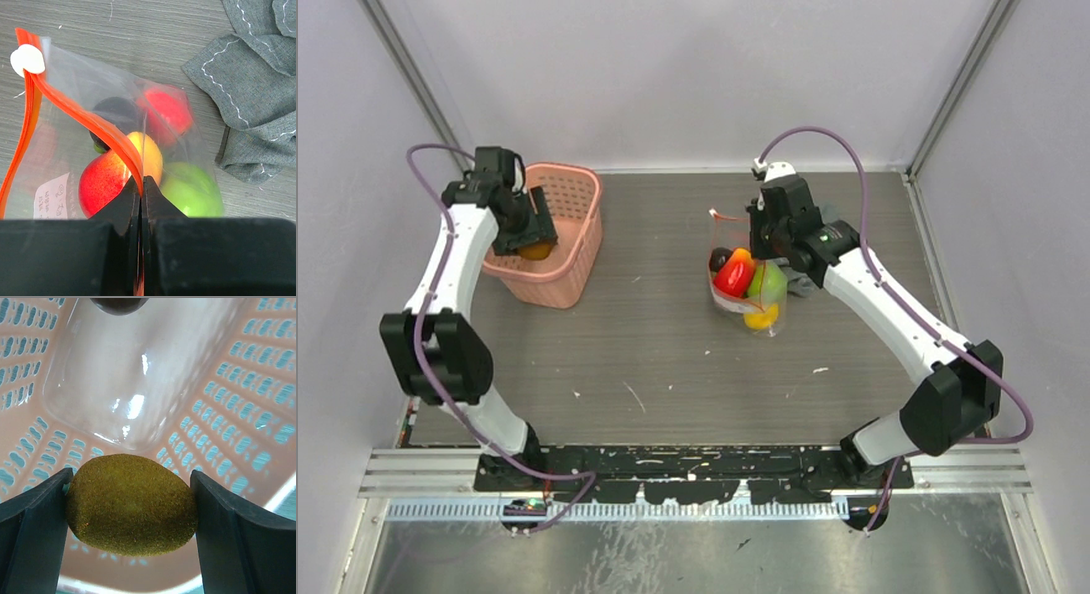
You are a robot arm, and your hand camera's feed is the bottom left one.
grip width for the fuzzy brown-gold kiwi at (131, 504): 6 cm
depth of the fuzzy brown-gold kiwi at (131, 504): 11 cm
